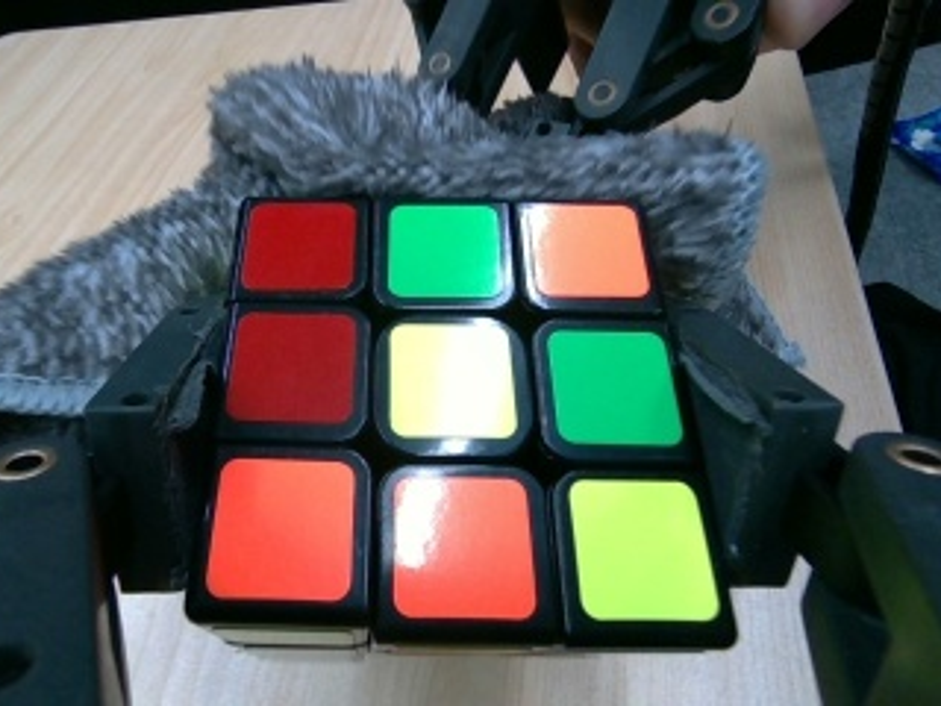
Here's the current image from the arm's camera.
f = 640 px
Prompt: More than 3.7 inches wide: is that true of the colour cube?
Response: no

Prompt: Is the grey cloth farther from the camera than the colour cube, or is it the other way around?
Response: the grey cloth

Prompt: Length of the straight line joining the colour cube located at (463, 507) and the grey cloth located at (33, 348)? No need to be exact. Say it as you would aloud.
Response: three inches

